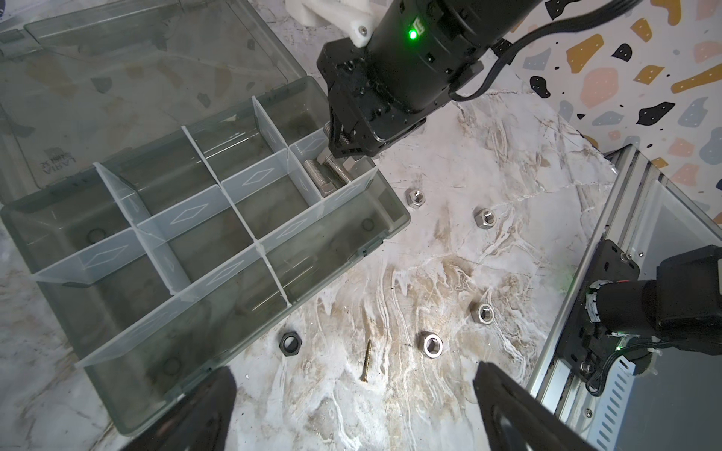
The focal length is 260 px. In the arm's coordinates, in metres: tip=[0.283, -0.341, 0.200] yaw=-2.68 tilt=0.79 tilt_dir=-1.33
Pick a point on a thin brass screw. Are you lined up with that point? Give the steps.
Thin brass screw: at (367, 361)
Going straight down, the gripper lands at: (316, 343)
Offset right in the picture ≈ 0.056 m
Offset up in the picture ≈ -0.018 m
Picture right, in the arm's axes = (cos(yaw), sin(yaw)) = (cos(-2.68), sin(-2.68)) = (-0.895, -0.445)
Picture up, in the arm's axes = (-sin(yaw), cos(yaw)) = (0.445, -0.895)
Move = offset right · picture right + offset up · picture up = 0.056 · (-0.895, -0.445) + (-0.018) · (0.445, -0.895) = (-0.058, -0.009) m
Target = tip + move = (0.283, -0.341) + (-0.058, -0.009) = (0.225, -0.350) m
Length of the move = √((-0.058)² + (-0.009)²) = 0.059 m
Lined up (within 0.02 m)? 0.059 ≥ 0.02, so no
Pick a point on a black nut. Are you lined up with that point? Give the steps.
Black nut: at (290, 344)
Going straight down, the gripper lands at: (316, 343)
Offset right in the picture ≈ -0.026 m
Offset up in the picture ≈ 0.001 m
Picture right, in the arm's axes = (cos(yaw), sin(yaw)) = (cos(-2.68), sin(-2.68)) = (-0.895, -0.445)
Picture up, in the arm's axes = (-sin(yaw), cos(yaw)) = (0.445, -0.895)
Move = offset right · picture right + offset up · picture up = -0.026 · (-0.895, -0.445) + 0.001 · (0.445, -0.895) = (0.024, 0.011) m
Target = tip + move = (0.283, -0.341) + (0.024, 0.011) = (0.307, -0.330) m
Length of the move = √(0.024² + 0.011²) = 0.026 m
Lined up (within 0.02 m)? 0.026 ≥ 0.02, so no
